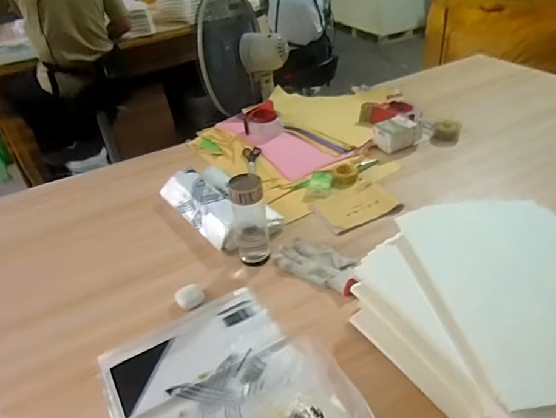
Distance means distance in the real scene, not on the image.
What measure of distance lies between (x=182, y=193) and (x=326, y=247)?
1.262ft

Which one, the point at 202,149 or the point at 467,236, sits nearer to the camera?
the point at 467,236

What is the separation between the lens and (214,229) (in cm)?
95.2

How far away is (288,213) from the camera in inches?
40.94

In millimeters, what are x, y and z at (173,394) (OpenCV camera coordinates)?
(-163, 290, 684)

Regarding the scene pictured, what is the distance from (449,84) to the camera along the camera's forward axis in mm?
1594

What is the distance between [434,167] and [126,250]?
0.789 meters

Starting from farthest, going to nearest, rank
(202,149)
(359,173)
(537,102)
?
1. (537,102)
2. (202,149)
3. (359,173)

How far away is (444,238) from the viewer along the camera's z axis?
726 millimetres

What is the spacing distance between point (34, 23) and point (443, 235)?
1883mm

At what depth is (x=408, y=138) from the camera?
1.182 m

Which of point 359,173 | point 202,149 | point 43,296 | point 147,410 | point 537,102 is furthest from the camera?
point 537,102

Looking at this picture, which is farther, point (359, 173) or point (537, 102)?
point (537, 102)

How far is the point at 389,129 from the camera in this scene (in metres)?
1.170

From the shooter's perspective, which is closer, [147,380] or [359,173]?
[147,380]

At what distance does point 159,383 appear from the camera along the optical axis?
2.306 feet

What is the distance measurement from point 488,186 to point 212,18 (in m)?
1.009

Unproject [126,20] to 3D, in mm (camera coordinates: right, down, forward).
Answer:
(-702, -874, 2026)

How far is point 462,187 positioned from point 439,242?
384mm

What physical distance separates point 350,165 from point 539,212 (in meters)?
0.509

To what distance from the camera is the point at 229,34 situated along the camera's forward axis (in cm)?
151.4

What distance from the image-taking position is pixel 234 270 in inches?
35.34

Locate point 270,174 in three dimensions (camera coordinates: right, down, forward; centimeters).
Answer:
(-2.0, -9.1, 115.8)
